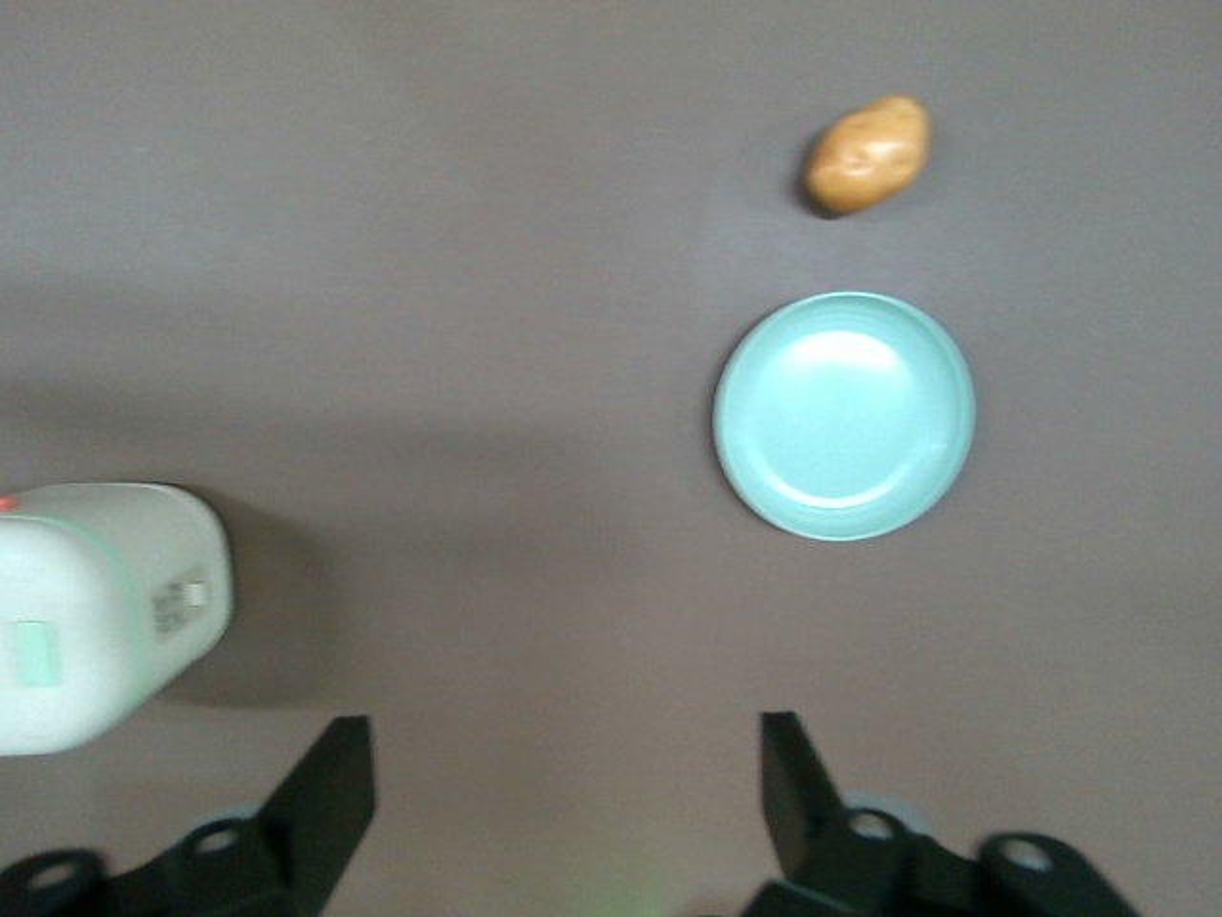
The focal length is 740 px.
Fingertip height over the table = 458mm
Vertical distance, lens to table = 601mm
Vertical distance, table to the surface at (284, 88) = 0mm
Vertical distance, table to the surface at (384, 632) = 0mm
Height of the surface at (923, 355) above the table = 15mm
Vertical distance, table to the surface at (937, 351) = 19mm
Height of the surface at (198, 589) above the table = 61mm
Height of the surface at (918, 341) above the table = 17mm
